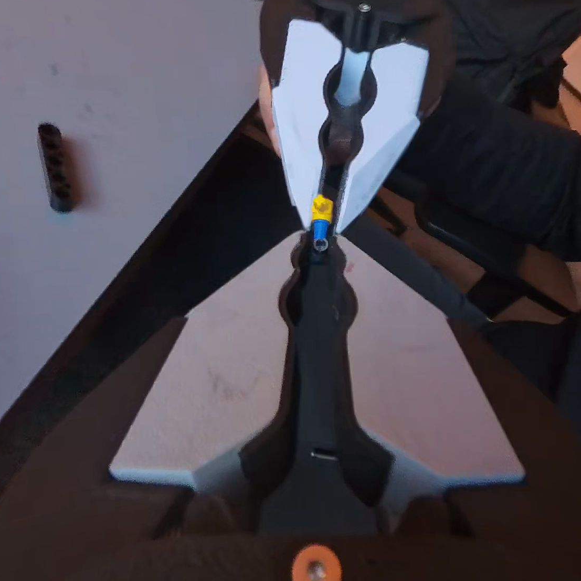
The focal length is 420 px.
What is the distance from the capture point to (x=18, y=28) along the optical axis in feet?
0.670

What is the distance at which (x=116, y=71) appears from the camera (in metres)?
0.222

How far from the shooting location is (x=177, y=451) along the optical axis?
7.0 centimetres

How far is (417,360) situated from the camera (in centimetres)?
8.3

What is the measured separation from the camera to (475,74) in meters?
0.721

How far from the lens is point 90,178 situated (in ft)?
0.596

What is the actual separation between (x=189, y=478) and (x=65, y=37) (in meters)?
0.237

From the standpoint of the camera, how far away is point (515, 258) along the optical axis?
1.383ft

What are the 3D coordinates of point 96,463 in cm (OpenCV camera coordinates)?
(-3.0, 2.7, 6.9)

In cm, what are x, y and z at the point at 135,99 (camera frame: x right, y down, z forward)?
(-7.7, -9.8, 21.9)

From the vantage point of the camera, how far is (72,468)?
69 mm

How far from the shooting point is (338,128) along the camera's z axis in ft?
0.776

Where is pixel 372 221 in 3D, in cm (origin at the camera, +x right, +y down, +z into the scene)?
(8.7, -7.3, 43.0)
